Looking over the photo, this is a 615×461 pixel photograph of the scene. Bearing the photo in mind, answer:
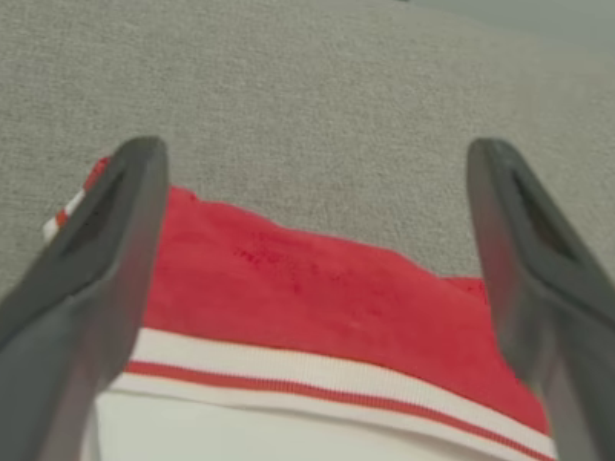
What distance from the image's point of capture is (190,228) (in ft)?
0.765

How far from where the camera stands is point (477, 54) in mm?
409

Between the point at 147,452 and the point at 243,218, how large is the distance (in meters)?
0.079

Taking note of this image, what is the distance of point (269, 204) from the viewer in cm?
26.6

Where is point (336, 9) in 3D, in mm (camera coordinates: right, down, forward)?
(16, -119, 394)

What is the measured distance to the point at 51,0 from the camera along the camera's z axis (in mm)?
313

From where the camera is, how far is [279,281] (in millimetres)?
230

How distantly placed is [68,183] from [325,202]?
91 millimetres

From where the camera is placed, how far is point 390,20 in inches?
16.06

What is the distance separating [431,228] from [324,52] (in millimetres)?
113

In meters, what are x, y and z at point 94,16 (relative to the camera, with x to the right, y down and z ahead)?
(-0.093, -0.093, 0.316)

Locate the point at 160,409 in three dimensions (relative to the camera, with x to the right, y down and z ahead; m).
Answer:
(-0.037, 0.045, 0.199)

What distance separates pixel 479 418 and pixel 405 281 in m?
0.046

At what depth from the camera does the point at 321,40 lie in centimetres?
36.0

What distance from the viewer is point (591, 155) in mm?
362

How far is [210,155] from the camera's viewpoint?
0.275 m
